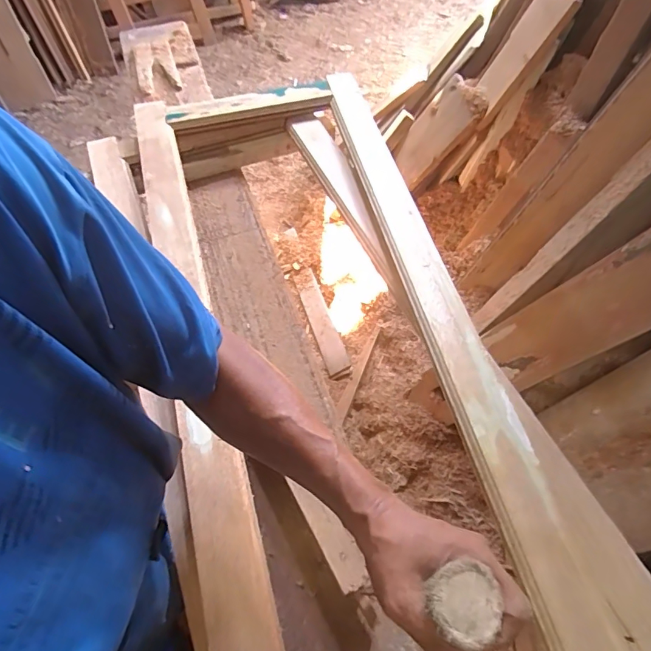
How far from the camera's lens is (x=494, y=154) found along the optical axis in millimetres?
1270

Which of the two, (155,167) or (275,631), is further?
(155,167)

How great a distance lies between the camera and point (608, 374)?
829 mm

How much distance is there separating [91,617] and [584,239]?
3.140 feet

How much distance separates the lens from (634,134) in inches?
32.41

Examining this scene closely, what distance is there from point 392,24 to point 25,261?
2.688m

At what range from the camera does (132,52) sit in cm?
122.1

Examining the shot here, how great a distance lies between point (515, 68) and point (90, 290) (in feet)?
4.106

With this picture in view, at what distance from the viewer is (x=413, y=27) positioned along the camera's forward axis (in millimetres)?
2294

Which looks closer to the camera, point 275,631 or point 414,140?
point 275,631

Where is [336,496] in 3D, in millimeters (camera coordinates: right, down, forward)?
(9, 140, 368)

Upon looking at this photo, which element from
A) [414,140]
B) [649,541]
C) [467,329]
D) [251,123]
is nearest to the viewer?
[467,329]

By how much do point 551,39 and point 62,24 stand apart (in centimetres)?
217.6

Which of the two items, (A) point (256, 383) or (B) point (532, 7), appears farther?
(B) point (532, 7)

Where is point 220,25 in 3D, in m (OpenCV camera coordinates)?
(-0.550, -1.570, 2.340)

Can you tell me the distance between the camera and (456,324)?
647 millimetres

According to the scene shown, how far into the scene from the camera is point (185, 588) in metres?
0.500

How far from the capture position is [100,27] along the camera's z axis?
2.125 m

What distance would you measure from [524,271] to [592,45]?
0.565 meters

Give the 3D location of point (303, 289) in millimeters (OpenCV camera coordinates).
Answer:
(-72, -120, 1475)

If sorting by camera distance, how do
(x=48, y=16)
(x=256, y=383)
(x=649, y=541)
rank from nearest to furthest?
(x=256, y=383) < (x=649, y=541) < (x=48, y=16)

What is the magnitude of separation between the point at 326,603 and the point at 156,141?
0.843 metres

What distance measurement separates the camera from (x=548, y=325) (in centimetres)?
86.4
